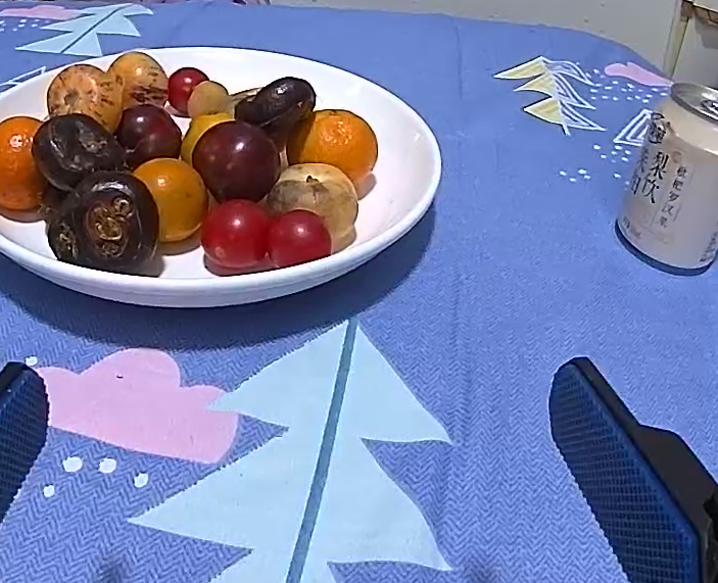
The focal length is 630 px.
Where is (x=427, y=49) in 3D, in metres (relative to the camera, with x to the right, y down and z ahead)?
(0.064, -0.213, 0.530)

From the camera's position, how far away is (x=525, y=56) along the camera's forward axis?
544 millimetres

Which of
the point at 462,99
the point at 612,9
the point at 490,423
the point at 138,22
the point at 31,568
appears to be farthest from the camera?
the point at 612,9

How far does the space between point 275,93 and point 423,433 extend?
16.7cm

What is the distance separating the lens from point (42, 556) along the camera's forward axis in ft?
0.547

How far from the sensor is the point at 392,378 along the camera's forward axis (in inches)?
9.76

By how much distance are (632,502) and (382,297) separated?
206 mm

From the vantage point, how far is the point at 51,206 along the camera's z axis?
256 millimetres

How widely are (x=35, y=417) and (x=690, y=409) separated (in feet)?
0.818

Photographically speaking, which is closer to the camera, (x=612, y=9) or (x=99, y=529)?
(x=99, y=529)

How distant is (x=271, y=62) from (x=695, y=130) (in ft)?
0.898

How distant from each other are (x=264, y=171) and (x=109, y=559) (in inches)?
6.80

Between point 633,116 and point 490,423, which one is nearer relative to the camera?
point 490,423

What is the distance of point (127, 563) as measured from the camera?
6.79 inches

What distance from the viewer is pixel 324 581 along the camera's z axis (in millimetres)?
179

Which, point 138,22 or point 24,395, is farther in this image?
point 138,22

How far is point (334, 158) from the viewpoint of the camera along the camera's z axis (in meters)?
0.305

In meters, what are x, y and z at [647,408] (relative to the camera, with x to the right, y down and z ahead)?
(0.121, 0.053, 0.244)

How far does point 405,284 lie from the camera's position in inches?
11.52

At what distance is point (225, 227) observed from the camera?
25.6 cm

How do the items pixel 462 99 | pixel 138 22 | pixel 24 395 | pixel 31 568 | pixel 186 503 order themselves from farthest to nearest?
pixel 138 22, pixel 462 99, pixel 186 503, pixel 31 568, pixel 24 395

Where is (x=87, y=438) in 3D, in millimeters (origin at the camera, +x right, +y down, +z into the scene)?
(-94, 55, 204)

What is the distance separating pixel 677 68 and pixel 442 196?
1.346 metres
